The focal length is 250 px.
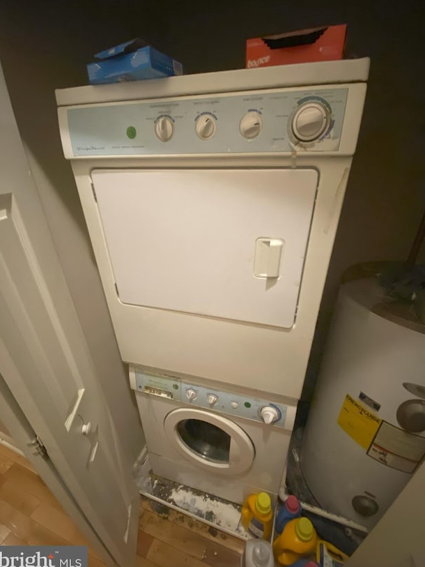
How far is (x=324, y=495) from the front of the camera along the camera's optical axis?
1.20 metres

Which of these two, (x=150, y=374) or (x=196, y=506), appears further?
(x=196, y=506)

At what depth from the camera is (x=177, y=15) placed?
1094 mm

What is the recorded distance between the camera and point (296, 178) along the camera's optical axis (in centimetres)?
54

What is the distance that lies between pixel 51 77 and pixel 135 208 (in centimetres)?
45

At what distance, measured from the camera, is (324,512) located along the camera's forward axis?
3.86 ft

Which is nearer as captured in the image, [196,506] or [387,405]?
[387,405]

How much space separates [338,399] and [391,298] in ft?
1.47

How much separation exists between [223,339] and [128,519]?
1063 mm

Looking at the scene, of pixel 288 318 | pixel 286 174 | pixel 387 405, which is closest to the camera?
pixel 286 174

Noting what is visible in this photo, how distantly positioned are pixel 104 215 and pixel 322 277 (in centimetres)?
61

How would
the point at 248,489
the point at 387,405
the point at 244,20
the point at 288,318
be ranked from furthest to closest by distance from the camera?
the point at 248,489 > the point at 244,20 > the point at 387,405 > the point at 288,318

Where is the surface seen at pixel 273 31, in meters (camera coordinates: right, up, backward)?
(0.25, 1.04, -1.03)

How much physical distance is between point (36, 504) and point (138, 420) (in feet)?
2.39

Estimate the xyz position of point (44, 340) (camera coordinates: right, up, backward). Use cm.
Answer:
(-42, -14, -63)

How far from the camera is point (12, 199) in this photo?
52 centimetres

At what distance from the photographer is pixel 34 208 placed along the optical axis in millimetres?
582

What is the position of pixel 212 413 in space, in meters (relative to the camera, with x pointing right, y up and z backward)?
(0.00, -0.53, -1.04)

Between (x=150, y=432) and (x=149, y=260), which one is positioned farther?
(x=150, y=432)

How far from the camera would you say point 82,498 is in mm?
772

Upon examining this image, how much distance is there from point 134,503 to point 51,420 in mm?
994

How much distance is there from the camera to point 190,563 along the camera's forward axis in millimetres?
1231

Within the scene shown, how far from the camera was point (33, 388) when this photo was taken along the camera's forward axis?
0.58 m
